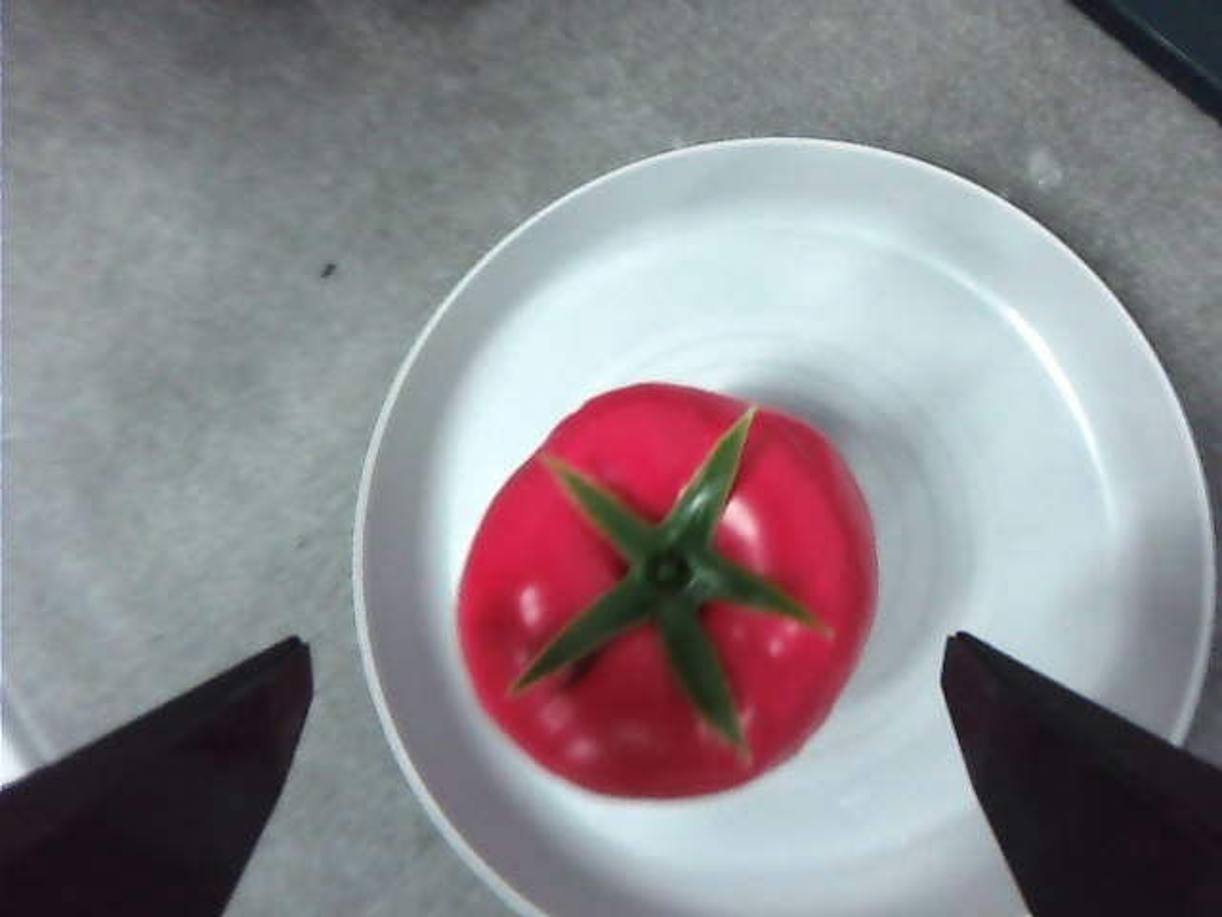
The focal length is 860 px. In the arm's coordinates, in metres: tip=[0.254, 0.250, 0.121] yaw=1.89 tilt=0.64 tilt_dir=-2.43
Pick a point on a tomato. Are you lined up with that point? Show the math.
Tomato: pixel (669, 589)
Where the gripper would land if it went straight down: (665, 660)
Offset right in the image ≈ 0.001 m
Offset up in the image ≈ 0.011 m
Image right, in the arm's axes = (cos(yaw), sin(yaw)) = (cos(1.89), sin(1.89)) = (-0.314, 0.949)
Image up, in the arm's axes = (-sin(yaw), cos(yaw)) = (-0.949, -0.314)
Move = offset right * image right + offset up * image up = 0.001 * (-0.314, 0.949) + 0.011 * (-0.949, -0.314) = (-0.011, -0.003) m
New position = tip + move = (0.254, 0.250) + (-0.011, -0.003) = (0.243, 0.247) m
Length of the move = sqrt((-0.011)^2 + (-0.003)^2) = 0.011 m
Lined up (within 0.02 m)? 0.011 < 0.02, so yes
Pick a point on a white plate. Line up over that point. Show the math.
White plate: pixel (957, 344)
Where the gripper would land if it went straight down: (665, 660)
Offset right in the image ≈ 0.055 m
Offset up in the image ≈ 0.071 m
Image right, in the arm's axes = (cos(yaw), sin(yaw)) = (cos(1.89), sin(1.89)) = (-0.314, 0.949)
Image up, in the arm's axes = (-sin(yaw), cos(yaw)) = (-0.949, -0.314)
Move = offset right * image right + offset up * image up = 0.055 * (-0.314, 0.949) + 0.071 * (-0.949, -0.314) = (-0.085, 0.030) m
New position = tip + move = (0.254, 0.250) + (-0.085, 0.030) = (0.169, 0.280) m
Length of the move = sqrt((-0.085)^2 + 0.030^2) = 0.090 m
Already lined up (within 0.02 m)? 0.090 >= 0.02, so no
